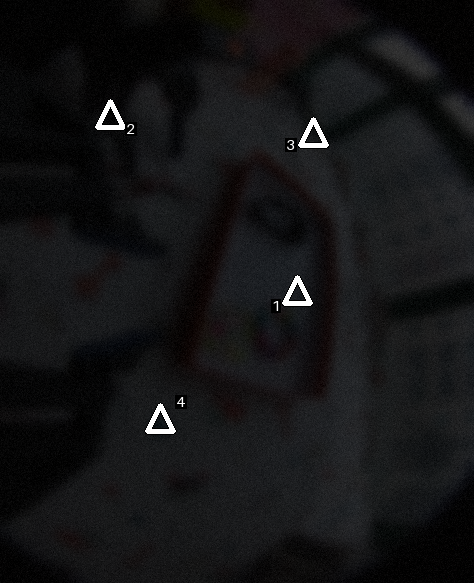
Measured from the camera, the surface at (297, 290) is 29 cm away.
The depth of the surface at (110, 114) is 12 cm.
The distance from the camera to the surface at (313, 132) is 62 cm.
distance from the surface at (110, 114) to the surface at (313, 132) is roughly 80 cm
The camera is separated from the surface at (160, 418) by 16 cm.
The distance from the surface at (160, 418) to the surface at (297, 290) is 23 cm.
